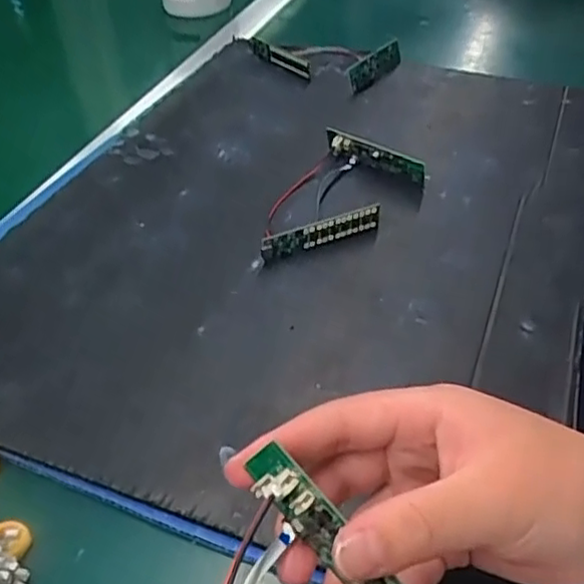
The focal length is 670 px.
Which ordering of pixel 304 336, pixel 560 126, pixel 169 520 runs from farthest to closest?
1. pixel 560 126
2. pixel 304 336
3. pixel 169 520

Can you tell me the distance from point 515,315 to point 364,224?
0.113 m

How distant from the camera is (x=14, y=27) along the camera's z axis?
1.230m

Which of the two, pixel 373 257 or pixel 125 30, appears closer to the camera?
pixel 373 257

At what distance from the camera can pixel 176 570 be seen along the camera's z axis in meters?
0.286

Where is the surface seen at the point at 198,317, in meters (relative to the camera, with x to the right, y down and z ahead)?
(-0.053, 0.014, 0.377)

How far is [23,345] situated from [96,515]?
10.9 cm

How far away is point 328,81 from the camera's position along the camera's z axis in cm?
57.6

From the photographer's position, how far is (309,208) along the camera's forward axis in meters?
0.447

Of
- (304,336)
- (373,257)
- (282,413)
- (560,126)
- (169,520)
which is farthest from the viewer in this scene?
(560,126)

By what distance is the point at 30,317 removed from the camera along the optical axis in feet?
1.234

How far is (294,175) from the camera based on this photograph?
1.618 ft

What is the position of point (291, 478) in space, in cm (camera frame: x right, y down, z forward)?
(0.0, 5.8, 20.8)

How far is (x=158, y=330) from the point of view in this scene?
37.0 centimetres

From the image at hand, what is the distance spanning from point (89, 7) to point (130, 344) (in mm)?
966

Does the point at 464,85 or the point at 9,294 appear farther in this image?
the point at 464,85

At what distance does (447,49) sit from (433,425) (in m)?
0.548

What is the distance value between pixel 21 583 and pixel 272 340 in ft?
0.537

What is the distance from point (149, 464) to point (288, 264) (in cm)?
15.3

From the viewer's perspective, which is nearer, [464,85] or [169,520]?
[169,520]

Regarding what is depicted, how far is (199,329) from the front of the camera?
1.214ft

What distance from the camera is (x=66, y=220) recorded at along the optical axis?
0.439 metres

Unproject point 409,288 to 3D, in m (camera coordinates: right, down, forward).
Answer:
(0.069, -0.002, 0.391)
